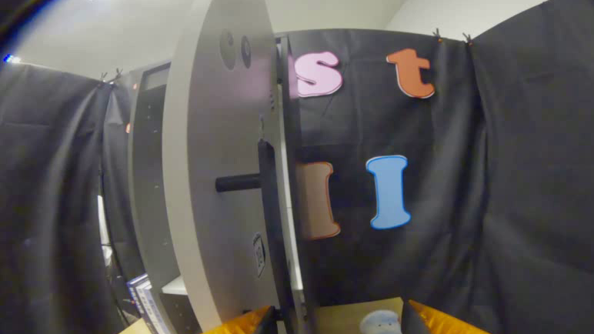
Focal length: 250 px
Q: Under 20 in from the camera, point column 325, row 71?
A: Nope.
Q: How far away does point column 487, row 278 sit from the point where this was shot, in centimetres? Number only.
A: 77.3
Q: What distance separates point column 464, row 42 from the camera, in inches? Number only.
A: 36.4
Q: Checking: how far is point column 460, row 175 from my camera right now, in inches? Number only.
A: 34.5
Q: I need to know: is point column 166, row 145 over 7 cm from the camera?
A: Yep.
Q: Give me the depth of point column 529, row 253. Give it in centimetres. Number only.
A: 57.9
